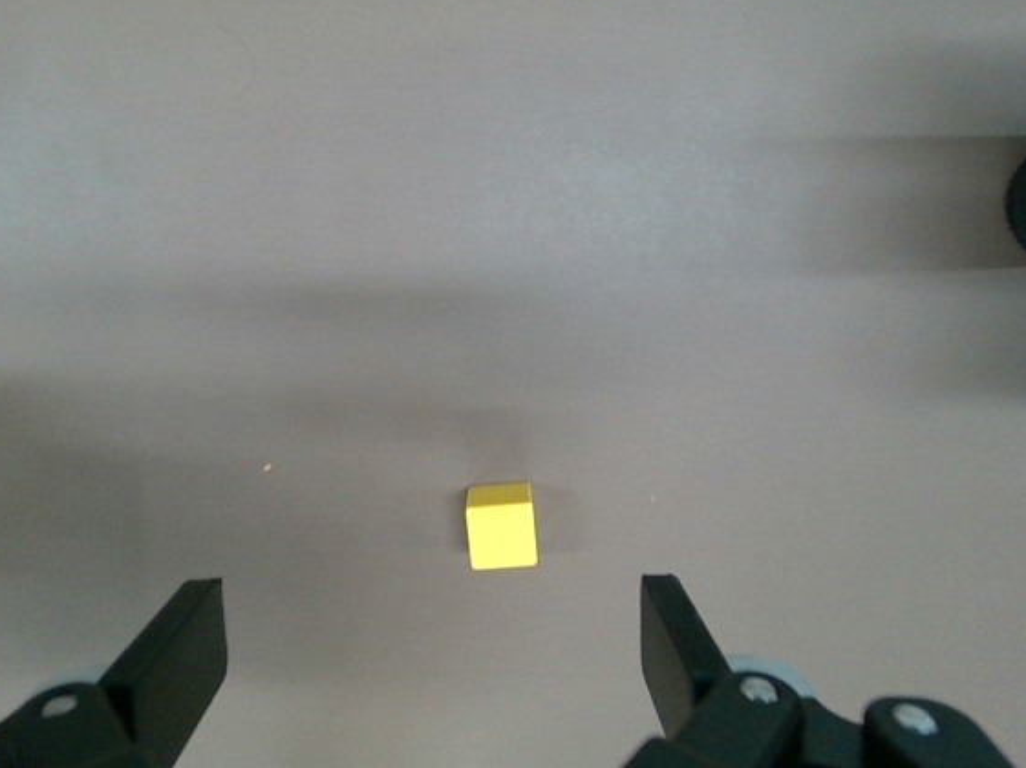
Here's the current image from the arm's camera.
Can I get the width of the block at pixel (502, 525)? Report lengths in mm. I'd estimate 53mm.
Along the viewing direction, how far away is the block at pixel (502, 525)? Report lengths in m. 0.529m.
